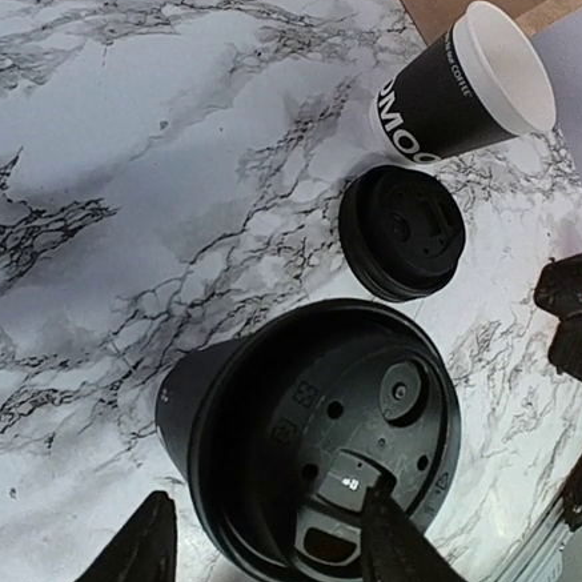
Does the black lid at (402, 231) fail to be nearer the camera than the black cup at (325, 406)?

yes

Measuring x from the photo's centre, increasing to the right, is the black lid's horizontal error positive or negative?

positive

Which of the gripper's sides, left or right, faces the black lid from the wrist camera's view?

right

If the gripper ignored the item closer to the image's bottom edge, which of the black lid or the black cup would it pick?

the black lid

